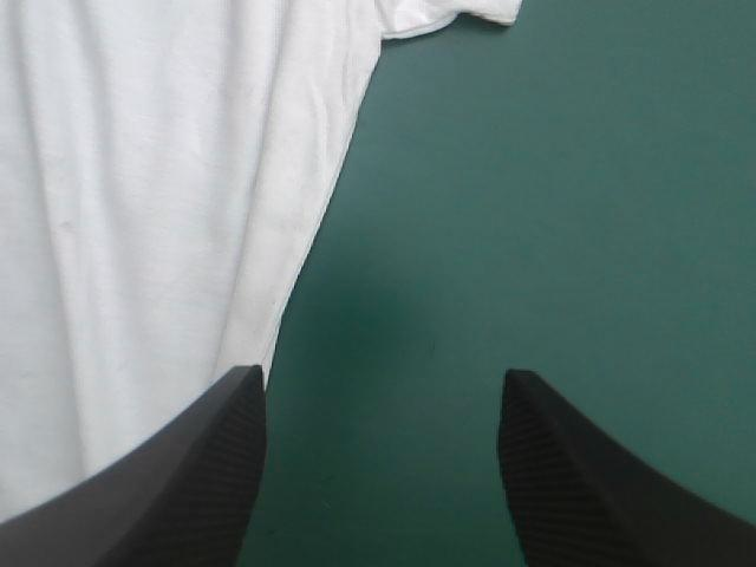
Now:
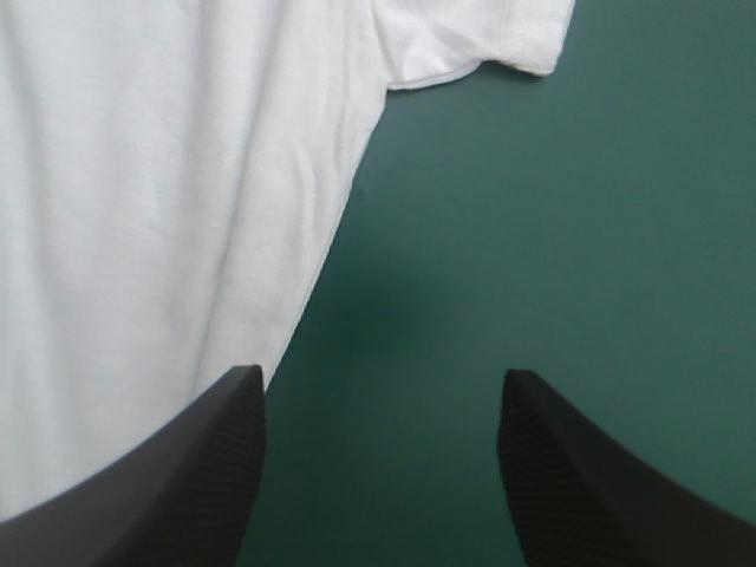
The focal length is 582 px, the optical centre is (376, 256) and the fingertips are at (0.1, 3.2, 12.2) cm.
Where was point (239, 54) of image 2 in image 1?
[262, 14]
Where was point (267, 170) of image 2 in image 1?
[287, 104]
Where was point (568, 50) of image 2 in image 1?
[527, 2]
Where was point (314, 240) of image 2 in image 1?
[327, 162]
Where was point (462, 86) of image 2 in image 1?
[442, 36]
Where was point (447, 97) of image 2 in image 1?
[429, 47]
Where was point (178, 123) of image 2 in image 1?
[215, 73]
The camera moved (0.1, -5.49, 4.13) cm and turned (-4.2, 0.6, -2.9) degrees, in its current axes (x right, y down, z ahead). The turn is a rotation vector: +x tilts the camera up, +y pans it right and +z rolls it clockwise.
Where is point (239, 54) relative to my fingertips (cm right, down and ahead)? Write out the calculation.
Match in image 1: (262, 14)
Lens distortion: small
Corrected for the turn = (262, 14) rotated by (4.2, -0.6, 2.9) degrees = (266, -44)
Shift in y = -44 - 54 = -98 px
Pixels from centre = -44 - 256 = -300 px
Depth = (focal length · move down - pixels from centre · move ahead) / shift = (582 · (-5.49) - (-300) · 4.13) / (-98) = (-3195.18 - (-1239)) / (-98) = -1956.18 / (-98) = 20.0 cm
Right of the camera = (x - centre x) · depth / focal length = (239 - 376) · 20.0 / 582 = -4.7 cm
Down from the camera = (y - centre y) · depth / focal length = (54 - 256) · 20.0 / 582 = -6.9 cm
Offset = (right, down, depth) - fingertips = (-4.7, -6.9, 20.0) - (0.1, 3.2, 12.2) = (-4.8, -10.1, 7.8) cm
Between the fingers? no
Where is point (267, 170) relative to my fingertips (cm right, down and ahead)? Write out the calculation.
Match in image 1: (287, 104)
Lens distortion: small
Corrected for the turn = (287, 104) rotated by (4.2, -0.6, 2.9) degrees = (288, 53)
Shift in y = 53 - 170 = -117 px
Pixels from centre = 53 - 256 = -203 px
Depth = (focal length · move down - pixels from centre · move ahead) / shift = (582 · (-5.49) - (-203) · 4.13) / (-117) = (-3195.18 - (-838.39)) / (-117) = -2356.79 / (-117) = 20.1 cm
Right of the camera = (x - centre x) · depth / focal length = (267 - 376) · 20.1 / 582 = -3.8 cm
Down from the camera = (y - centre y) · depth / focal length = (170 - 256) · 20.1 / 582 = -3.0 cm
Offset = (right, down, depth) - fingertips = (-3.8, -3.0, 20.1) - (0.1, 3.2, 12.2) = (-3.9, -6.2, 7.9) cm
Between the fingers? no
